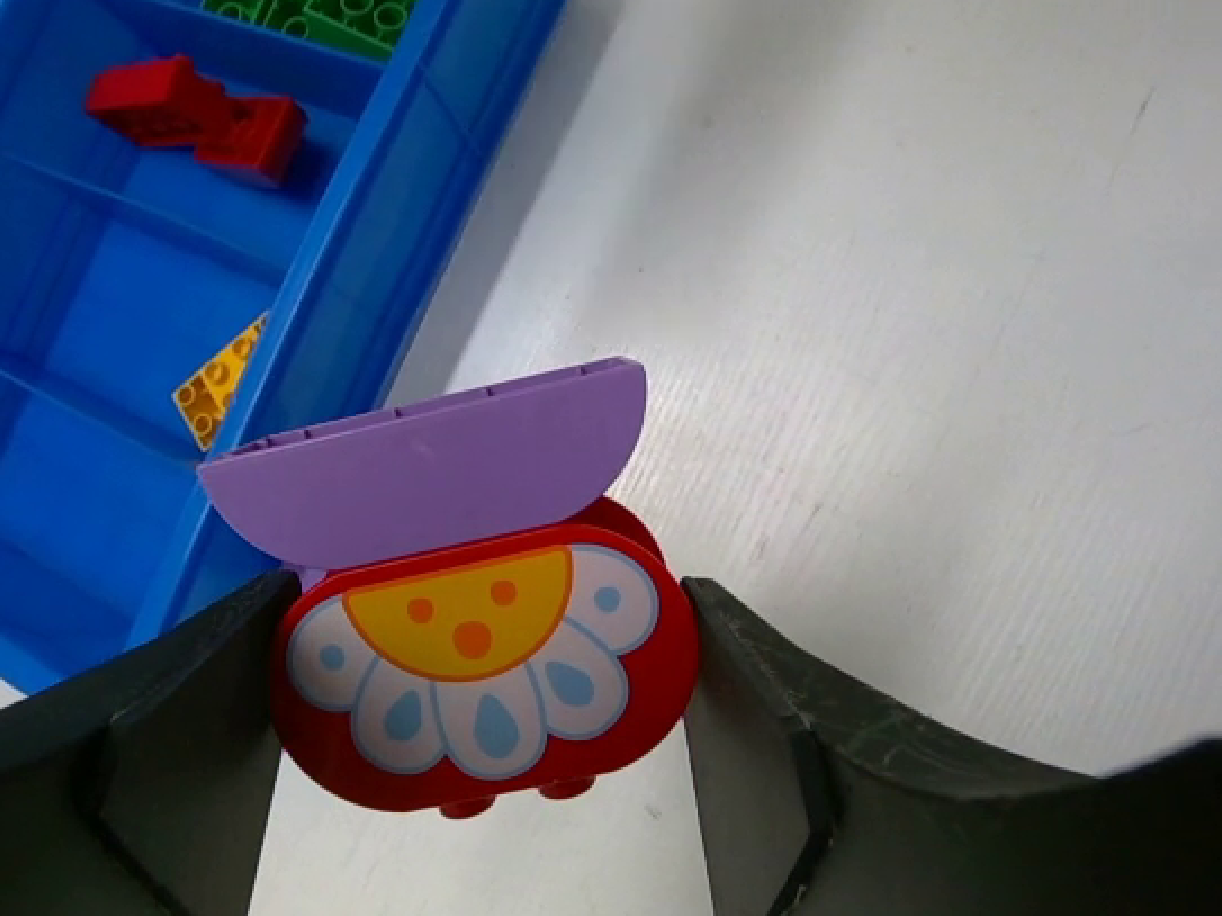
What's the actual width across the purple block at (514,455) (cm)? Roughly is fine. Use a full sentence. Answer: For the purple block at (514,455), the width is 2 cm.
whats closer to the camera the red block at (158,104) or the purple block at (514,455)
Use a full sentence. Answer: Comparing the red block at (158,104) and the purple block at (514,455), the smaller distance from the camera belongs to the purple block.
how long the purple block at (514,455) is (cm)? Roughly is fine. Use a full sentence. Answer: The physical length of the purple block at (514,455) comes to roughly 6 cm.
